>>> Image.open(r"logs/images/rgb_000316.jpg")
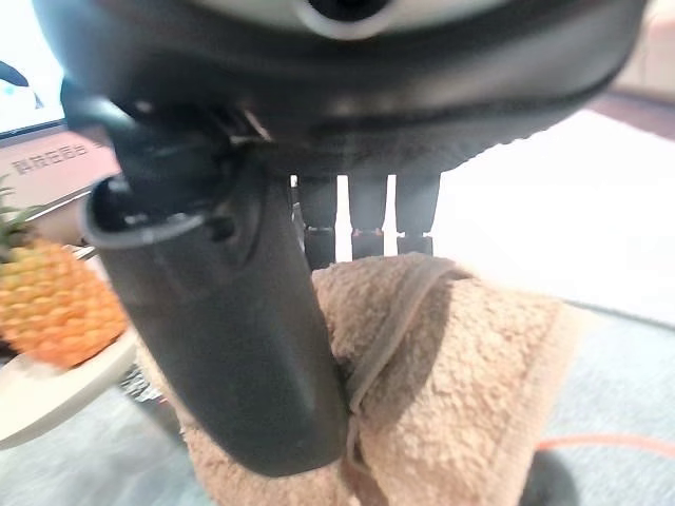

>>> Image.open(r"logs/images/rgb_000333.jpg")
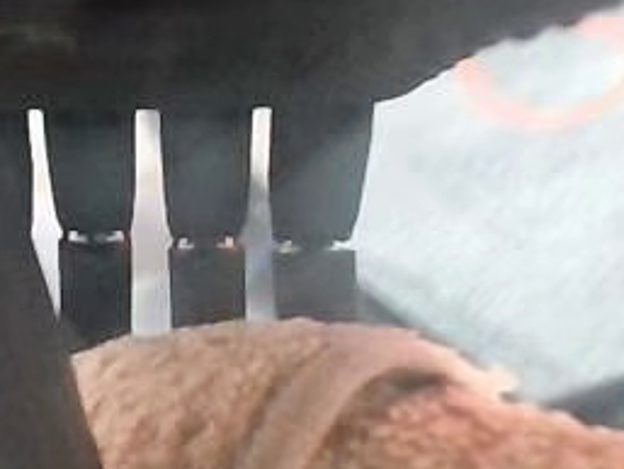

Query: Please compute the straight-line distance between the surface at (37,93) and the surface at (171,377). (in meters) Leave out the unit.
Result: 0.036
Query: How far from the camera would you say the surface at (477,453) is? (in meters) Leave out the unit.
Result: 0.075
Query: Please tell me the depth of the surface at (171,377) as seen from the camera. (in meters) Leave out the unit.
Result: 0.082
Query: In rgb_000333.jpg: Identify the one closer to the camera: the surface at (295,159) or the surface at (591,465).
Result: surface at (591,465)
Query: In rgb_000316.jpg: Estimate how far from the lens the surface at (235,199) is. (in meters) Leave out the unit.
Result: 0.050
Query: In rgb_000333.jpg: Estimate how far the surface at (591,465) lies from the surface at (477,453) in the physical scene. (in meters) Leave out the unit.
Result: 0.010
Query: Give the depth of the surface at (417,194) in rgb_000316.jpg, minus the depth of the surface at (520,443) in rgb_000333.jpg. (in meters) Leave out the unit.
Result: 0.034
